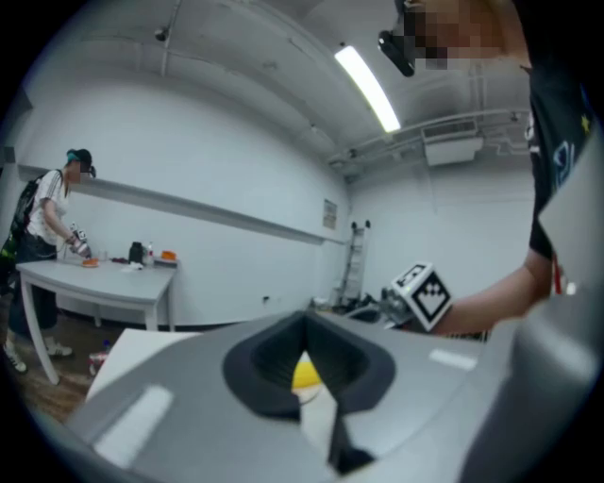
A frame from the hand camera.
How far is the point at (206, 221) from me, looking through this camera? No need to be exact.
Somewhere near 1.4 m.
Can you tell how far the point at (224, 181) is from the camera? No need to be exact.
It's roughly 1.5 m from the lens.
The point at (321, 241) vs the point at (306, 195): how much deeper into the scene is the first? No need to be exact.
The point at (321, 241) is 0.4 m farther back.
Camera distance of the point at (328, 287)? No need to be exact.
I'd estimate 2.8 m.
How far does the camera sit from the point at (405, 171)? No need to be exact.
Its depth is about 2.4 m.
The point at (381, 171) is how far from the camera? No need to be exact.
2.7 m.
